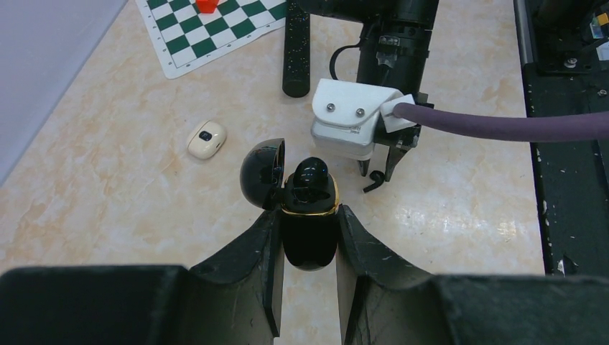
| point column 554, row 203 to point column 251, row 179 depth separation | 8.2 in |
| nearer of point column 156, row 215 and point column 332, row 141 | Point column 332, row 141 |
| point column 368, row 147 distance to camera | 7.8 in |
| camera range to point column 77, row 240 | 15.4 in |
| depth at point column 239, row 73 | 19.1 in |
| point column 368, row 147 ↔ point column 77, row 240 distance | 15.7 in |
